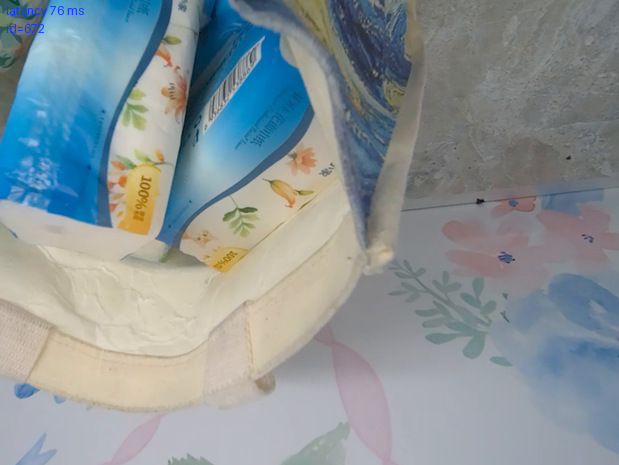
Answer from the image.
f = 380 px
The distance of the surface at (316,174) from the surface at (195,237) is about 7.5 cm.
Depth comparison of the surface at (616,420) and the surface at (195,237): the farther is the surface at (616,420).
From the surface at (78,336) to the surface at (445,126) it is 34.4 cm.
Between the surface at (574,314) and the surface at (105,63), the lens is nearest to the surface at (105,63).
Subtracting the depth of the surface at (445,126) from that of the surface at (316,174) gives -18.4 cm.
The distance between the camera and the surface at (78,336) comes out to 21.0 cm.
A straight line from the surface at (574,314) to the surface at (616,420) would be 7.4 cm long.
